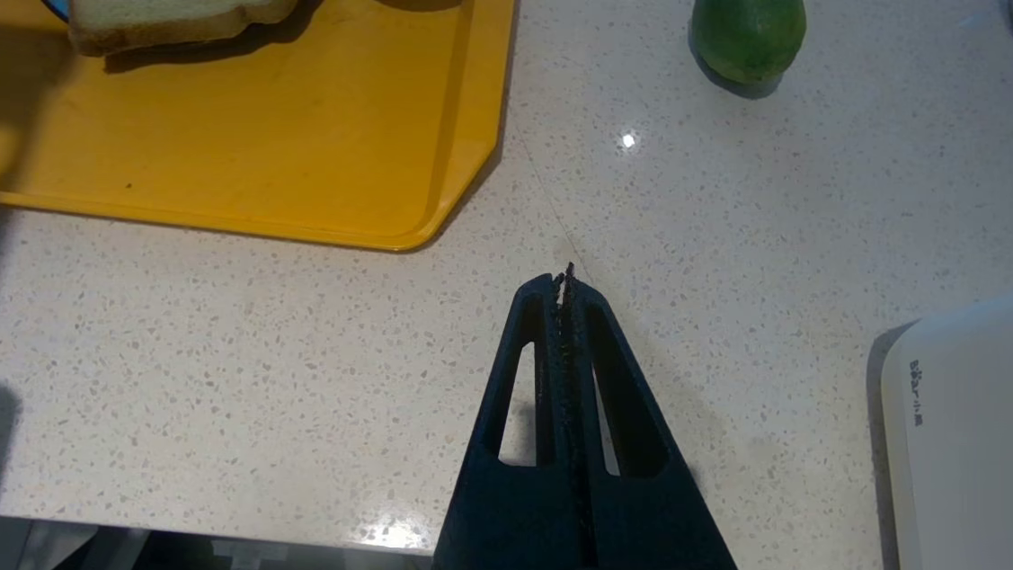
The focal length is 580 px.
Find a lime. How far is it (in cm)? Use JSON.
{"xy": [748, 32], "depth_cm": 35.1}
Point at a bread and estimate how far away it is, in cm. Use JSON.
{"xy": [169, 25], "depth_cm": 34.5}
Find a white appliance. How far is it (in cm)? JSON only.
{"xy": [980, 362], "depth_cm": 26.0}
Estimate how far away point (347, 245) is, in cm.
34.6
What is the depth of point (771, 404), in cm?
33.5
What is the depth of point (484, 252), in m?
0.35
